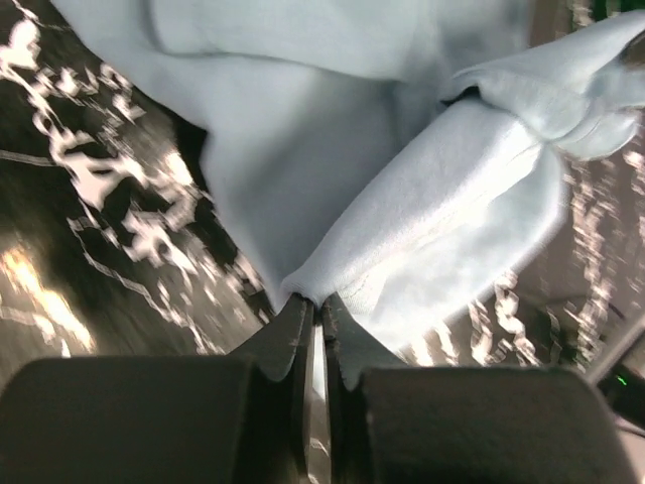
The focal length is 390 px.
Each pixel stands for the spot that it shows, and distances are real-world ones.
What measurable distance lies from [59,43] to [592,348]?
58.9 centimetres

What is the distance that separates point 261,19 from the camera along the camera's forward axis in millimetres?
168

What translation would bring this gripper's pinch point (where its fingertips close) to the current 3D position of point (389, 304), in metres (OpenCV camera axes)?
(0.037, 0.012, 0.062)

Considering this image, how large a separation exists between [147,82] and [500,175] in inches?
6.28

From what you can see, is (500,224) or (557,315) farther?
(557,315)

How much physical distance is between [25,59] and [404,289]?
194 mm

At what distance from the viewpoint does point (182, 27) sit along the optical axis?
0.155 meters

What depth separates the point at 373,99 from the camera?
21.4 centimetres

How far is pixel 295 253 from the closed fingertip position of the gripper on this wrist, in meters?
0.051

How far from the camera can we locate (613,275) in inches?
18.12

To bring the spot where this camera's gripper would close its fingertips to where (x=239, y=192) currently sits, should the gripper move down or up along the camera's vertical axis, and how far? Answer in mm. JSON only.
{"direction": "up", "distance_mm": 46}

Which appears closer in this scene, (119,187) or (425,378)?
(425,378)

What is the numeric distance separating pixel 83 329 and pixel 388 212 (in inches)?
5.83

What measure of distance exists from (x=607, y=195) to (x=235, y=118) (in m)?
0.400

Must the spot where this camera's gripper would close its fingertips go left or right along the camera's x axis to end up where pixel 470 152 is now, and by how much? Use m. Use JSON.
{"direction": "right", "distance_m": 0.065}

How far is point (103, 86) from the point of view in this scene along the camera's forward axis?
6.24 inches

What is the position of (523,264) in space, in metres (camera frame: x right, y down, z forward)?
(0.181, 0.017, 0.354)

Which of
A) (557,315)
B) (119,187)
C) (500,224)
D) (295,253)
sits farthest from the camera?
(557,315)

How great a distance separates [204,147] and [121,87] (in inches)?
1.62

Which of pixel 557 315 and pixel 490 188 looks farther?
pixel 557 315

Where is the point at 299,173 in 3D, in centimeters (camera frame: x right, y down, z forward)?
(-1.2, -3.7, 20.0)

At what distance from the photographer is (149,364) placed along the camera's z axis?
1.34 inches

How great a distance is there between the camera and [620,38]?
19.3cm

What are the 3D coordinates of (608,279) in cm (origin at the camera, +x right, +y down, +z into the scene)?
(33.3, 4.0, 45.6)

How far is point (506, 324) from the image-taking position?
366 millimetres

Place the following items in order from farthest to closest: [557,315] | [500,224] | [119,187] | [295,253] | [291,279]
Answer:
[557,315] > [500,224] > [295,253] > [119,187] > [291,279]

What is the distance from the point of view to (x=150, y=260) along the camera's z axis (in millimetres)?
187
